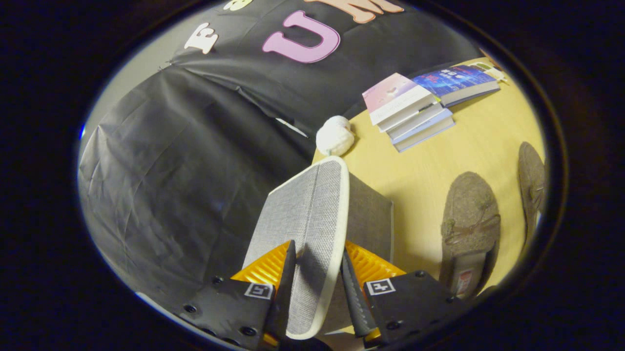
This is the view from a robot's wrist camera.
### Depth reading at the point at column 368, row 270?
around 86 millimeters

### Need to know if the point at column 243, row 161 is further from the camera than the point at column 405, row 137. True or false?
true

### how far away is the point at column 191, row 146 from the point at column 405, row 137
around 733 millimeters

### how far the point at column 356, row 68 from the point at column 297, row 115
around 420 millimeters

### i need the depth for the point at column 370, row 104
around 367 millimeters

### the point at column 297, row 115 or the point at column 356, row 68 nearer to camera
the point at column 356, row 68

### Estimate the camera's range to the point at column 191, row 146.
around 490 millimeters

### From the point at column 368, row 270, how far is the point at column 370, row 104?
around 432 millimeters

